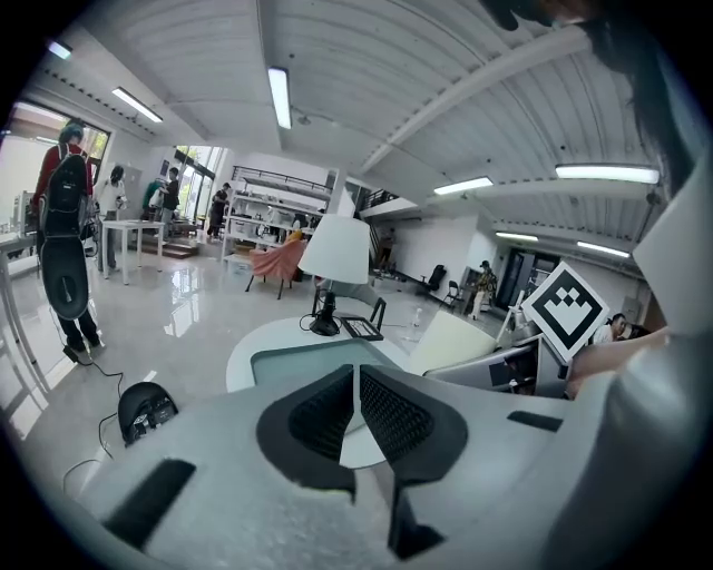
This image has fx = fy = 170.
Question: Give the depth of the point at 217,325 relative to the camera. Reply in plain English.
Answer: Measured from the camera, the point at 217,325 is 1.302 m away.

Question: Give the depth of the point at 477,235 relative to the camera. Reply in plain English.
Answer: Measured from the camera, the point at 477,235 is 4.067 m away.

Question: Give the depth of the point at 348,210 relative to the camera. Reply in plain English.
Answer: Measured from the camera, the point at 348,210 is 5.527 m away.

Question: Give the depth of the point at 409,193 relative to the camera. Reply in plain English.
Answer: Measured from the camera, the point at 409,193 is 4.004 m away.

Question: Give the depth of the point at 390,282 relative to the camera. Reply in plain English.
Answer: Measured from the camera, the point at 390,282 is 4.641 m away.

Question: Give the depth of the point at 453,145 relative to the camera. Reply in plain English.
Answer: Measured from the camera, the point at 453,145 is 1.905 m away.

